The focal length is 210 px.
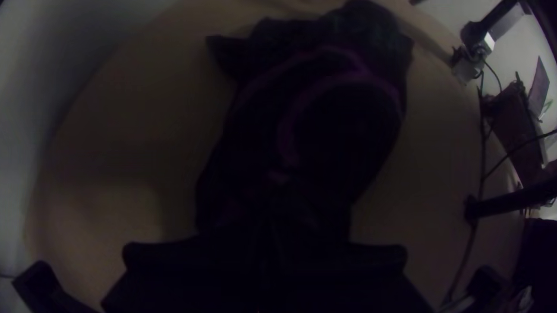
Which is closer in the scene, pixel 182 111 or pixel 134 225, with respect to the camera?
pixel 134 225

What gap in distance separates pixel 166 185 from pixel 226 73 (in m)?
0.173

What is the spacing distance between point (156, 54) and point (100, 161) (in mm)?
211

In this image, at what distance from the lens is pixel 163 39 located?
0.303m

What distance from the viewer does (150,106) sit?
0.828ft

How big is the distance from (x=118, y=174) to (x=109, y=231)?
0.266ft

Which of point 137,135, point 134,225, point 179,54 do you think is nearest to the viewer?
point 134,225

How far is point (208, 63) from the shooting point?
279mm

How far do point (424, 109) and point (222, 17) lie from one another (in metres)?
0.403

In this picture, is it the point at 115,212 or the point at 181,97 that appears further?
the point at 181,97

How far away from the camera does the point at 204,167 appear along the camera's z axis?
22.3cm

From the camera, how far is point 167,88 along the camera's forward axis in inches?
10.35

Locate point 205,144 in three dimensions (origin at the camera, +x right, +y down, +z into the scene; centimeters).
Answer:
(-8.7, -1.5, 23.7)

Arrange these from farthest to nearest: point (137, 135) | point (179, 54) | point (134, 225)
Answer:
point (179, 54), point (137, 135), point (134, 225)

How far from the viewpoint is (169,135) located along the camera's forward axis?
238mm

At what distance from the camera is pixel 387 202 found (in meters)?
0.225

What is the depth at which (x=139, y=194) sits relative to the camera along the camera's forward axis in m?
0.211

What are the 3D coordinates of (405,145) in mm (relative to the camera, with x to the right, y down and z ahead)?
(180, -17, 251)

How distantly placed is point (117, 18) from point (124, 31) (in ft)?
0.172

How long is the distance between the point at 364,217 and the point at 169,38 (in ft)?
1.425

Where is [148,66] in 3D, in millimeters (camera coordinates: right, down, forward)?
(-223, -161, 279)

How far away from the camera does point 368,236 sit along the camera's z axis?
0.691 feet

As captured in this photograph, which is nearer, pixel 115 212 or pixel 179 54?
pixel 115 212
